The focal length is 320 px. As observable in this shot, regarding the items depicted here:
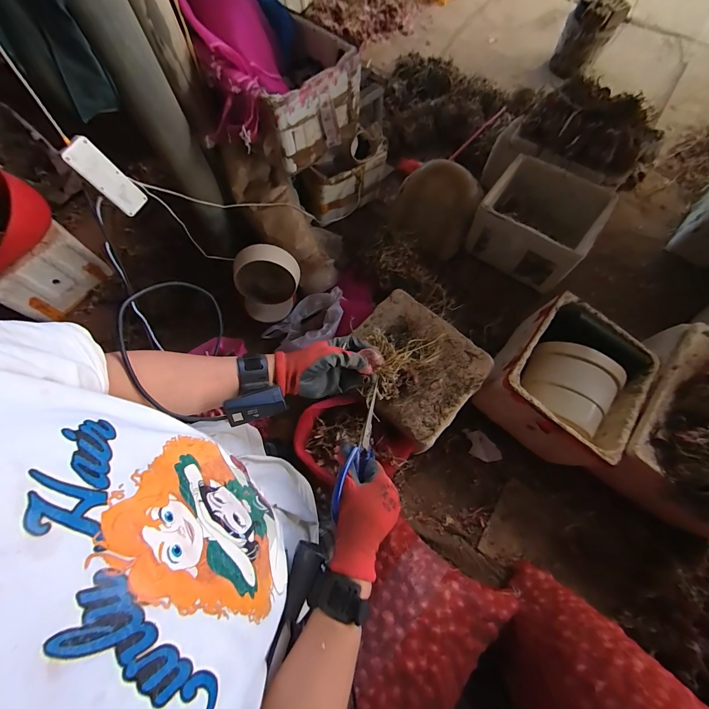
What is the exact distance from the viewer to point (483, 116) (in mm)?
1977

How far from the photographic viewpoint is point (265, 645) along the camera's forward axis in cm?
26.5

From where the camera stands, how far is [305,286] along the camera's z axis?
1.466m

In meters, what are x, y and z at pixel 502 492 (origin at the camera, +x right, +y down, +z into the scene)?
(0.612, 0.572, 1.327)

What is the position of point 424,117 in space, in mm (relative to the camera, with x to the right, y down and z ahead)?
(427, -1437, 1939)

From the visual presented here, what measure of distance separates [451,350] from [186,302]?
1.286 metres

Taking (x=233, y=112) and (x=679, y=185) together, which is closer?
(x=233, y=112)

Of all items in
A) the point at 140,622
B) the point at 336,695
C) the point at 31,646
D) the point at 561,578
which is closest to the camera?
the point at 31,646

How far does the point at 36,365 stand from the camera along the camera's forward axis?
243 mm

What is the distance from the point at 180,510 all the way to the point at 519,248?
1653 millimetres

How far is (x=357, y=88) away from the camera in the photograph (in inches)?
45.35

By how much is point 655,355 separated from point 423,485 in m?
0.998

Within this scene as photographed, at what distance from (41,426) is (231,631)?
0.612 feet

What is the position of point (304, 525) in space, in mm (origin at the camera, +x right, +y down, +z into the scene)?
(-70, 238, 446)

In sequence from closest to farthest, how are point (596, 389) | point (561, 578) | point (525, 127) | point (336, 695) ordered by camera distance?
point (336, 695) → point (596, 389) → point (561, 578) → point (525, 127)

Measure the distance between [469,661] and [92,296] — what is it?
86.66 inches

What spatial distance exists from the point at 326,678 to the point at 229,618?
6.37 inches

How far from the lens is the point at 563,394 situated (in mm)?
1108

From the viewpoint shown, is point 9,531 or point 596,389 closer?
point 9,531

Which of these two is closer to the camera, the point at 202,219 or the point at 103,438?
the point at 103,438

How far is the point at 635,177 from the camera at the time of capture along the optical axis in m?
1.962

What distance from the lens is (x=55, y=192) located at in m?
1.877

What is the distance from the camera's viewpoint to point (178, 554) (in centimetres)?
22.2
